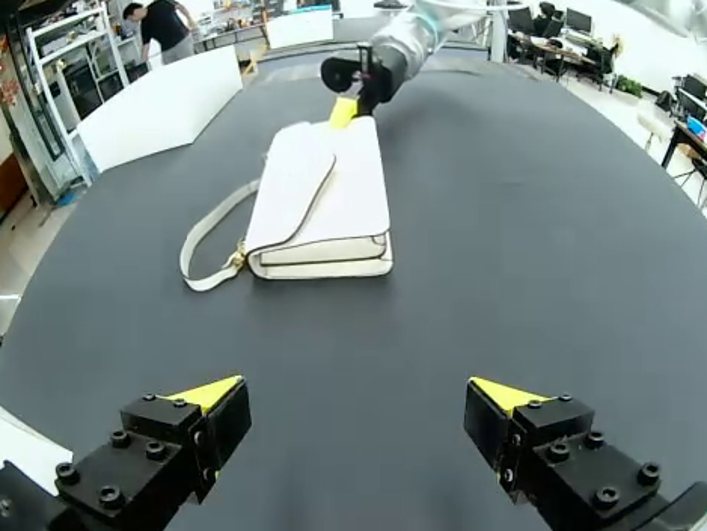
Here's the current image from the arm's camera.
Operator: From this vantage point, how far off is the point at (x=380, y=359)?
Robot: roughly 24.9 cm
Operator: From this vantage point, how far off is the point at (x=294, y=33)?
Robot: roughly 127.4 cm
Operator: From this vantage point, how far off is the point at (x=514, y=408)?
Robot: roughly 7.5 cm
Operator: From this vantage point, how far off is the point at (x=168, y=308)?
Robot: roughly 30.0 cm
Operator: From this vantage point, how far off is the point at (x=523, y=300)?
Robot: roughly 27.1 cm
